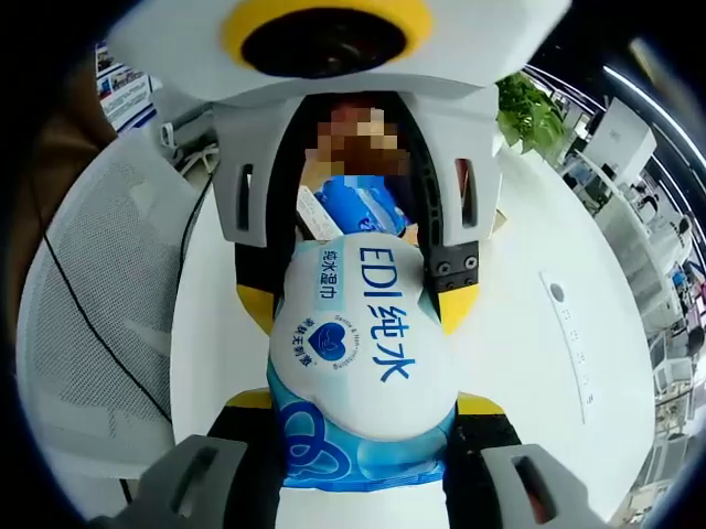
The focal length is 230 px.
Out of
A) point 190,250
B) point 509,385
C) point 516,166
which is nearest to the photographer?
point 509,385

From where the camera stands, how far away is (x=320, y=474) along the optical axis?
6.1cm

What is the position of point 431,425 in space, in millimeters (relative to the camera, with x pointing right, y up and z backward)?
(24, -49, -68)

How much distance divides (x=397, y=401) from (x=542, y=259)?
441 millimetres

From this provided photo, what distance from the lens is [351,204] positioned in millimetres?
251

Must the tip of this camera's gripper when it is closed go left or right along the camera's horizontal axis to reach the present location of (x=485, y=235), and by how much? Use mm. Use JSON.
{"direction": "right", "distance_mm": 36}

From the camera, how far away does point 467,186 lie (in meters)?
0.07

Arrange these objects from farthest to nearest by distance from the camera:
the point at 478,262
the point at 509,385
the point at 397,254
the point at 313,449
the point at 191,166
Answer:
1. the point at 191,166
2. the point at 509,385
3. the point at 397,254
4. the point at 478,262
5. the point at 313,449

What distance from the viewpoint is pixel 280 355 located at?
0.08 meters

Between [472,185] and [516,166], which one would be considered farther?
[516,166]

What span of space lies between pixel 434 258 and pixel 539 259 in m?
0.40

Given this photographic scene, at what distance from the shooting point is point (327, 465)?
0.06 metres

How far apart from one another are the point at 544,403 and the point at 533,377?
47 mm

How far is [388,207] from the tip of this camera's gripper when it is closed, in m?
0.20

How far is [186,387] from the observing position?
7.13 inches

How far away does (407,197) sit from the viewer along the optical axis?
280mm

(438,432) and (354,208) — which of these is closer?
(438,432)

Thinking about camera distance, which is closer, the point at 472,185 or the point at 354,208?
the point at 472,185

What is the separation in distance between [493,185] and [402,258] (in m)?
0.06

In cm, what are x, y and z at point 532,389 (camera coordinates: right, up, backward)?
(22.4, -14.0, -22.7)

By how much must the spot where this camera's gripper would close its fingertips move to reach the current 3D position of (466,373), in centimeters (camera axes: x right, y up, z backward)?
(10.4, -4.5, -10.6)

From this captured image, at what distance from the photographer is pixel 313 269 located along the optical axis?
0.11m

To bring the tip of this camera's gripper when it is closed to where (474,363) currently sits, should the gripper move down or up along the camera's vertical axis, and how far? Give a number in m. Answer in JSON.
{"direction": "down", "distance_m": 0.037}

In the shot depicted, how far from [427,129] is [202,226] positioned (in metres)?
0.36

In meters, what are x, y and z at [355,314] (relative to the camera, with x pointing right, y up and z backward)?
(-0.003, -0.012, -0.091)

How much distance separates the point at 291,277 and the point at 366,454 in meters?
0.08

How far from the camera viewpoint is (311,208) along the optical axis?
0.784 ft
